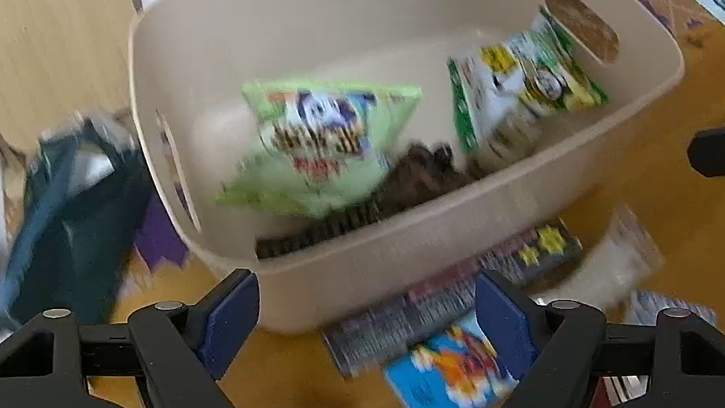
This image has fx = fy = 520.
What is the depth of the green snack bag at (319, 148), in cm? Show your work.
Real size ≈ 7.4 cm
Opposite edges: (315, 217), (323, 81)
Size in pixels = √((323 − 315)² + (217 − 81)²) = 136 px
Distance from the camera = focal length × real size ÷ size in pixels = 520 × 7.4 ÷ 136 = 28.3 cm
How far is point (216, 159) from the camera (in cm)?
32.3
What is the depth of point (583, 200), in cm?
31.5
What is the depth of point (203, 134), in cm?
32.8
